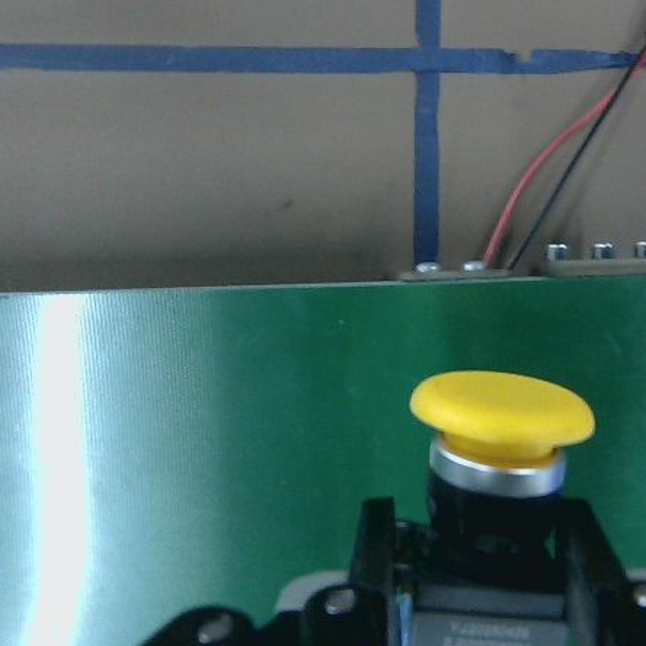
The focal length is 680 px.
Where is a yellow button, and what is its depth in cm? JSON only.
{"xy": [498, 419], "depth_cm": 15.0}
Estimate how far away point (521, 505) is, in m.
0.145
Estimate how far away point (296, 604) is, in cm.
16.2
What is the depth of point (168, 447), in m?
0.203
